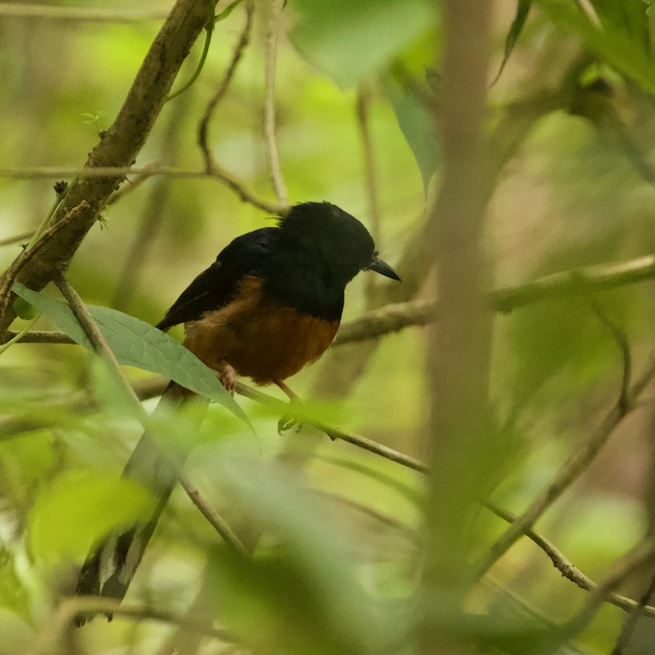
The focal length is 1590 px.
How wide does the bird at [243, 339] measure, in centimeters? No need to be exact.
~7 cm.
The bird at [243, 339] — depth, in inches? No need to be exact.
~26 in.
